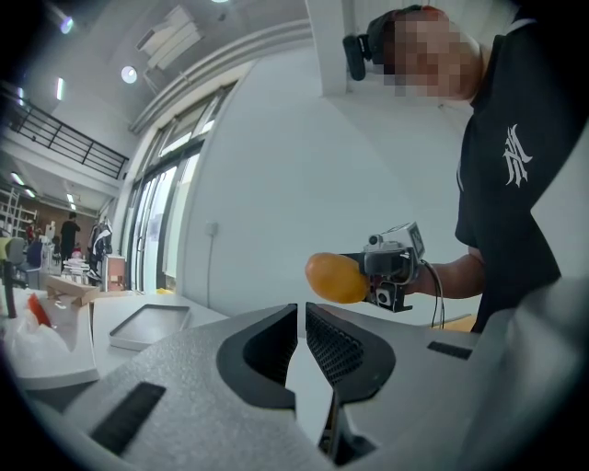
**Question:** What distance separates pixel 302,235 from the camera?
1. 27cm
2. 132cm
3. 60cm
**Answer:** 3

**Question:** What depth would a depth sensor at the camera report for pixel 268,184?
1. 47cm
2. 67cm
3. 33cm
**Answer:** 2

**Question:** what's the gap in depth from pixel 332,360 to pixel 418,181
1. 43cm
2. 74cm
3. 25cm
4. 14cm
**Answer:** 1

**Question:** Answer this for the image: pixel 277,243 closer to the camera than pixel 203,167?
1. Yes
2. No
**Answer:** 1

**Question:** How far are pixel 330,238 and pixel 418,181 from each other?
1. 51cm
2. 28cm
**Answer:** 1

